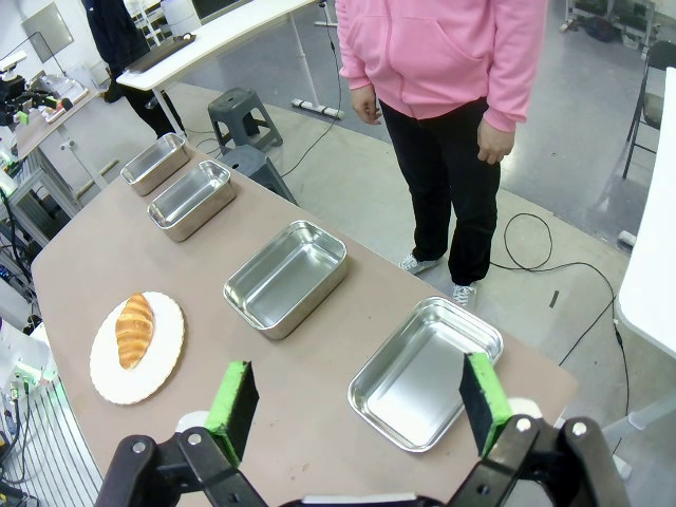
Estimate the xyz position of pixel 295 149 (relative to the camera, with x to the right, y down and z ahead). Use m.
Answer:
(-0.287, -0.751, 2.438)

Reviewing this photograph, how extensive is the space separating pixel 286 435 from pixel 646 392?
142.1 centimetres

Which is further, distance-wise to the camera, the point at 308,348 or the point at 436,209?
the point at 436,209

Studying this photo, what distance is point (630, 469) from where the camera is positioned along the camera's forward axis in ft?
2.759

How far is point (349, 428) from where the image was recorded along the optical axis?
0.463m

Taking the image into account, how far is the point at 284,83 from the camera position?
3.083 meters

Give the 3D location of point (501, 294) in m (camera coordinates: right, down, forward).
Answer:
(0.677, 0.132, 1.478)

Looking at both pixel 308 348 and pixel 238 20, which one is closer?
pixel 308 348

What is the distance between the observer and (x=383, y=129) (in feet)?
7.719

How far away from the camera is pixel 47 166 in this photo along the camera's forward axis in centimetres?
194.3

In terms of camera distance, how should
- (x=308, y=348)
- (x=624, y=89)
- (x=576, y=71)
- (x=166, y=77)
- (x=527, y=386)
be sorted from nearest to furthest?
(x=527, y=386)
(x=308, y=348)
(x=166, y=77)
(x=624, y=89)
(x=576, y=71)

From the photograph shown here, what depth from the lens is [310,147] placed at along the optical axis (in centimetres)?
241.2

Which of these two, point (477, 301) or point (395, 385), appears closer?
point (395, 385)

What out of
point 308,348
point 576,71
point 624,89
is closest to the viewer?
point 308,348

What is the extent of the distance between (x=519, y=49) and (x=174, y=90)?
13.734 feet

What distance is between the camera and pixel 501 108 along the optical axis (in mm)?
663

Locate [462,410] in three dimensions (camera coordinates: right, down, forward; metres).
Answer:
(0.148, 0.176, 0.413)

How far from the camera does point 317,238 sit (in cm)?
62.1

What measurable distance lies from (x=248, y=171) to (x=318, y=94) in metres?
1.515

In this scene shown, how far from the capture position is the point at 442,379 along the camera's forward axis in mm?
475

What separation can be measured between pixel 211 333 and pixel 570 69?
322.3 cm

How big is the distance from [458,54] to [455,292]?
1028 mm

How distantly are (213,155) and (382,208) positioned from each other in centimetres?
143.5
